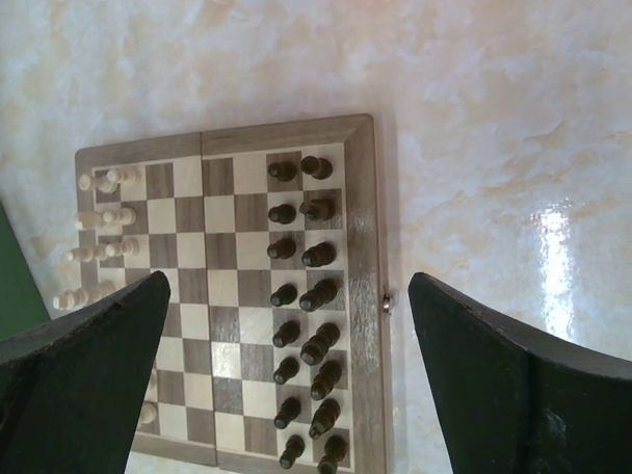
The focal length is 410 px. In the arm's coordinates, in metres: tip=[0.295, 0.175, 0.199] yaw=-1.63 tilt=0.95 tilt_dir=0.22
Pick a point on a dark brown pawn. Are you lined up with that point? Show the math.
Dark brown pawn: pixel (291, 409)
Where the gripper would land if lowered straight down: (367, 260)
Error right in the picture ~ -0.058 m
Error up in the picture ~ -0.117 m
Picture right, in the arm's axes = (cos(yaw), sin(yaw)) = (cos(-1.63), sin(-1.63)) = (-0.059, -0.998)
Picture up, in the arm's axes = (-sin(yaw), cos(yaw)) = (0.998, -0.059)
Move = error right * picture right + error up * picture up = -0.058 * (-0.059, -0.998) + (-0.117) * (0.998, -0.059) = (-0.113, 0.065) m
Target = tip + move = (0.295, 0.175) + (-0.113, 0.065) = (0.182, 0.240) m
Length of the move = sqrt((-0.113)**2 + 0.065**2) = 0.130 m
Lined up (within 0.02 m)? 0.130 >= 0.02, so no
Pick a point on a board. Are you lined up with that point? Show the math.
Board: pixel (206, 192)
Where the gripper would land if lowered straight down: (367, 260)
Error right in the picture ~ -0.134 m
Error up in the picture ~ 0.053 m
Picture right, in the arm's axes = (cos(yaw), sin(yaw)) = (cos(-1.63), sin(-1.63)) = (-0.059, -0.998)
Picture up, in the arm's axes = (-sin(yaw), cos(yaw)) = (0.998, -0.059)
Move = error right * picture right + error up * picture up = -0.134 * (-0.059, -0.998) + 0.053 * (0.998, -0.059) = (0.061, 0.131) m
Target = tip + move = (0.295, 0.175) + (0.061, 0.131) = (0.356, 0.306) m
Length of the move = sqrt(0.061**2 + 0.131**2) = 0.145 m
Lined up (within 0.02 m)? 0.145 >= 0.02, so no
